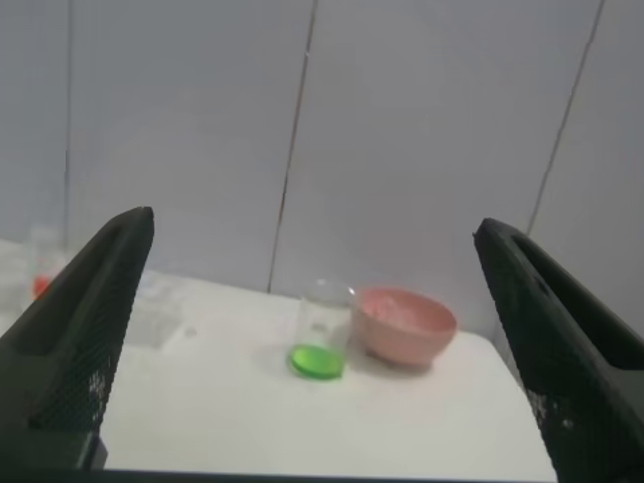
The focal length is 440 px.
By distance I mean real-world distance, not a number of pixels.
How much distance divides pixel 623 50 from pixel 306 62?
45.1cm

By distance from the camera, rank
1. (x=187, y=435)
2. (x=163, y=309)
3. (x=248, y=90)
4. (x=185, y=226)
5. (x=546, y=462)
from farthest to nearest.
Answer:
(x=185, y=226)
(x=248, y=90)
(x=163, y=309)
(x=546, y=462)
(x=187, y=435)

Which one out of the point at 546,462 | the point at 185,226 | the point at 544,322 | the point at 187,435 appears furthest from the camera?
the point at 185,226

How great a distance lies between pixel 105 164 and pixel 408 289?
573 mm

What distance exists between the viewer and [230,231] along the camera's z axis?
0.76m

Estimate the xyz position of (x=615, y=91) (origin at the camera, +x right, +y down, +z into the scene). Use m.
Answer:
(0.424, -0.217, 0.677)

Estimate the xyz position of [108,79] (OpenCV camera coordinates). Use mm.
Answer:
(-358, -271, 695)

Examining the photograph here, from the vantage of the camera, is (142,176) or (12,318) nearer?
(12,318)

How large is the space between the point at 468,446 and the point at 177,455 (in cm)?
30.4

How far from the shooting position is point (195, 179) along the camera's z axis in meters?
0.73

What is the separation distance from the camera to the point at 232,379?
1.660 ft

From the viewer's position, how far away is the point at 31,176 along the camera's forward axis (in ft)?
2.43

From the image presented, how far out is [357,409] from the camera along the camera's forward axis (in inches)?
19.65

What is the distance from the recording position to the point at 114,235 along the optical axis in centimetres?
10.1

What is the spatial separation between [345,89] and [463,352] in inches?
17.45

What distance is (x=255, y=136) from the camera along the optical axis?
71.3cm

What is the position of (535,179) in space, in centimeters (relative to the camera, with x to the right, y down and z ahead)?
(33.1, -9.7, 71.6)

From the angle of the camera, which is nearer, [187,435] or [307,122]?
[187,435]

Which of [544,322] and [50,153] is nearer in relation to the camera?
[544,322]

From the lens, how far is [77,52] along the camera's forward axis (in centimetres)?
68.5

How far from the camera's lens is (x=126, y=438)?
38.6 cm

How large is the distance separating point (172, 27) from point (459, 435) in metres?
0.70

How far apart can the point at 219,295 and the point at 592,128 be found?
0.63 meters
